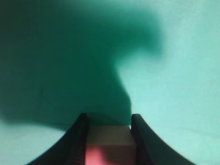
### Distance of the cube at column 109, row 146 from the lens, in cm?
Depth: 9.7 centimetres.

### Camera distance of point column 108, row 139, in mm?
Somewhere near 103 millimetres.

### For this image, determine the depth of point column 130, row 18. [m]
I'd say 0.123 metres.

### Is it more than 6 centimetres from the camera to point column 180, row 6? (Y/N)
Y

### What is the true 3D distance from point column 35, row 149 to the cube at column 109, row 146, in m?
approx 0.059 metres

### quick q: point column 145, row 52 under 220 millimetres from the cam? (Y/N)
Y

